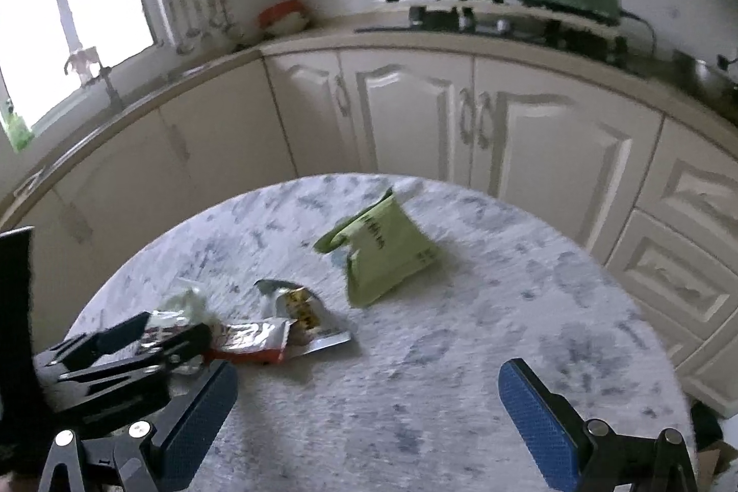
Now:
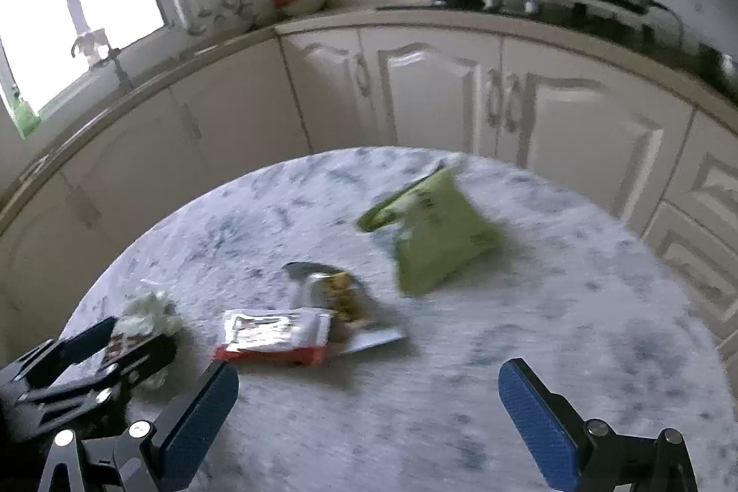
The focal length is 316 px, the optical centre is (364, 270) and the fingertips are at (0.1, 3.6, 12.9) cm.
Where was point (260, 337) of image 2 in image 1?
[236, 342]
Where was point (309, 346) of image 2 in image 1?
[275, 348]
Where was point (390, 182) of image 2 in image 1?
[350, 207]
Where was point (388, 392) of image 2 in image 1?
[336, 386]
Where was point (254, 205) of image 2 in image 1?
[233, 229]
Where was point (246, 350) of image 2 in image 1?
[226, 352]
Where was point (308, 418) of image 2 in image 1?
[272, 407]
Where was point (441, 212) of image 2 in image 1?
[386, 235]
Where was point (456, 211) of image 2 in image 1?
[401, 233]
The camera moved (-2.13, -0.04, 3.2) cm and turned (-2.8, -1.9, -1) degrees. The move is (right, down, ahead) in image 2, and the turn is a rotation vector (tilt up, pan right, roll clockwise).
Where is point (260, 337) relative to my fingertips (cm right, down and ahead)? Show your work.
Match in image 1: (236, 342)
Lens distortion: too large to triangulate
Depth ≈ 15.8 cm
Right of the camera ≈ -5.5 cm
Down from the camera ≈ 3.5 cm
Offset = (right, down, depth) - fingertips = (-5.5, 3.5, 15.8) - (0.1, 3.6, 12.9) = (-5.6, -0.1, 2.9) cm
Between the fingers? no
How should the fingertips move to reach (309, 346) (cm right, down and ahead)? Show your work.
Match in image 1: (275, 348)
Lens distortion: too large to triangulate
Depth ≈ 14.8 cm
Right of the camera ≈ -2.7 cm
Down from the camera ≈ 3.7 cm
Offset = (right, down, depth) - fingertips = (-2.7, 3.7, 14.8) - (0.1, 3.6, 12.9) = (-2.8, 0.1, 1.9) cm
Between the fingers? no
